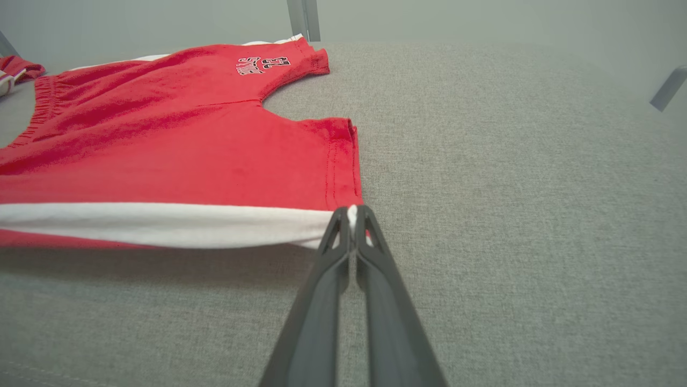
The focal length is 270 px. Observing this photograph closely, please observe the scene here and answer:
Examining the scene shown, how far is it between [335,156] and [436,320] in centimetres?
11.8

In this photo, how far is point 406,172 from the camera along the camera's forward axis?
193 mm

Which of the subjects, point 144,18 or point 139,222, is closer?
point 139,222

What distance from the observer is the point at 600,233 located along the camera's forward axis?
154mm

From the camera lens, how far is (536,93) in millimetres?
262

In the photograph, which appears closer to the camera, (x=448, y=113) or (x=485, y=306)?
(x=485, y=306)

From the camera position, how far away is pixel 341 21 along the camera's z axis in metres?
0.67

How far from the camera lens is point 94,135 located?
204 mm

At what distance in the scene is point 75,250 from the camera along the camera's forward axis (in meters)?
0.17

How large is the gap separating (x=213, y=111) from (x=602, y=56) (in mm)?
922

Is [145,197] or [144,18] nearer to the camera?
[145,197]

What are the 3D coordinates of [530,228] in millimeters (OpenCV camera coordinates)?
(115, 23, 160)

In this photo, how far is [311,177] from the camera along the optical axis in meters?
0.17

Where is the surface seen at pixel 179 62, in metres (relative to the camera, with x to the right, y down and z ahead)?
(-0.181, -0.143, 0.288)

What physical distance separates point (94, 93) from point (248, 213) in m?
0.26

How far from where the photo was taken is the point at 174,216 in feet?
0.40

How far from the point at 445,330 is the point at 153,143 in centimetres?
23.9

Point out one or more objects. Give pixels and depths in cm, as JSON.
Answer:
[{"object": "leg hem", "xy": [341, 160], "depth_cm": 18.5}]
